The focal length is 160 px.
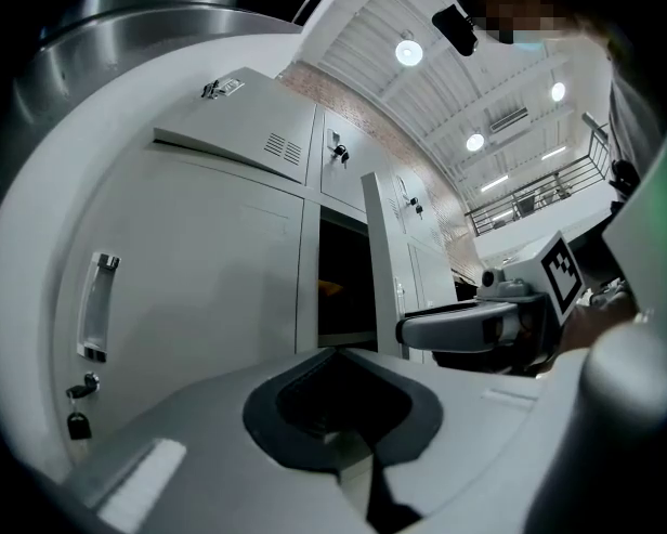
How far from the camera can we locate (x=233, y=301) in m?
0.155

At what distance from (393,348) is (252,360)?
0.463 ft

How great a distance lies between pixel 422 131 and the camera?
341.4 cm

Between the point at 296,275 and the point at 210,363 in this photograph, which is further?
the point at 296,275

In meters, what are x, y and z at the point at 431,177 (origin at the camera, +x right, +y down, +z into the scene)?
(2.009, -1.839, 2.813)

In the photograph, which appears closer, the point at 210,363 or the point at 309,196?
the point at 210,363

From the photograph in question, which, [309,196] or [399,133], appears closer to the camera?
[309,196]

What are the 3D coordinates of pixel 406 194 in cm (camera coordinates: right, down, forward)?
(26.0, -25.7, 52.5)

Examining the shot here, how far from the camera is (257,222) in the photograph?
19.7 cm

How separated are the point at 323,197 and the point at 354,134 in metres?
0.375

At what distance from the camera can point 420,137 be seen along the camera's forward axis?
3.485 m

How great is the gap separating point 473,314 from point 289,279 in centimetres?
19.4

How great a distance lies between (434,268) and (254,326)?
1.687 ft

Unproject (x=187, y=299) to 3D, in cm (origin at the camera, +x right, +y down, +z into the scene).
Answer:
(-14.4, 3.2, 12.8)

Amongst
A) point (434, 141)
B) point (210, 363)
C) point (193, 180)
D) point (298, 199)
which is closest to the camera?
point (210, 363)

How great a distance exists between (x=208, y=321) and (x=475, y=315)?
24.0 cm

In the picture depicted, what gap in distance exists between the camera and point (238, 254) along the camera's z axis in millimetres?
173

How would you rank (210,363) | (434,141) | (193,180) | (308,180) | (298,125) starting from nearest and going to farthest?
1. (210,363)
2. (193,180)
3. (308,180)
4. (298,125)
5. (434,141)

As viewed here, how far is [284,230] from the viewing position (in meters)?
0.217

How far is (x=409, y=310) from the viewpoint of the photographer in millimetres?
327

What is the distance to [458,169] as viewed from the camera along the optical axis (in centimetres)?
413.4

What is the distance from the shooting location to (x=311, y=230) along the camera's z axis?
243 millimetres

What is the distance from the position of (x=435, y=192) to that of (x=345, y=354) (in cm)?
337.9
